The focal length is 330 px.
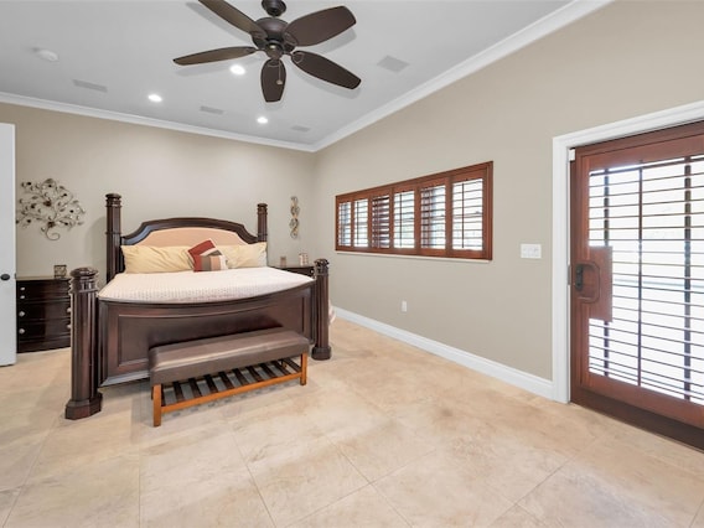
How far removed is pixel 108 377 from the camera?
99.5 inches

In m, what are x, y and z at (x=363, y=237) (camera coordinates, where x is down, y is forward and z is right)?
(-0.40, 4.97, 0.18)

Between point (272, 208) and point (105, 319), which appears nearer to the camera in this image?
point (105, 319)

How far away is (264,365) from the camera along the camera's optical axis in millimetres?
3279

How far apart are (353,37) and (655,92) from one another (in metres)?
2.24

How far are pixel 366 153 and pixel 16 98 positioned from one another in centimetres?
440

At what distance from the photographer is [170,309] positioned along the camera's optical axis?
268cm

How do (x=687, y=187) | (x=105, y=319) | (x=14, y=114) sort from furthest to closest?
(x=14, y=114) > (x=105, y=319) > (x=687, y=187)

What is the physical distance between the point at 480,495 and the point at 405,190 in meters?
3.23

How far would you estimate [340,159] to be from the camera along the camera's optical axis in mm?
5446

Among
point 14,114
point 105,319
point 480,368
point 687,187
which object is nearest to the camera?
point 687,187

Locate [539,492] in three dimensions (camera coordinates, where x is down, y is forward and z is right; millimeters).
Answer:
(1158, 1644, 951)

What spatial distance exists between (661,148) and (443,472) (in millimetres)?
2421

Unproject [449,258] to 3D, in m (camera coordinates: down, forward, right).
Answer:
(-0.06, 3.53, 1.05)

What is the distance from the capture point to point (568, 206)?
99.8 inches

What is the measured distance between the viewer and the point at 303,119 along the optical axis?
4.81 meters

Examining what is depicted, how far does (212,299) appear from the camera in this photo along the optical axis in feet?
9.35

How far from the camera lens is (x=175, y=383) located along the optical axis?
2844mm

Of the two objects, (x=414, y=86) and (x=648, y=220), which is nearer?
(x=648, y=220)

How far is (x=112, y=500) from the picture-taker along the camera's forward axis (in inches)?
63.7

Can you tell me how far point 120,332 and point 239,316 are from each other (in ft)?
2.94

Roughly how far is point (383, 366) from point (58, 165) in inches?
191

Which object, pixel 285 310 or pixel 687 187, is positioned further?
pixel 285 310
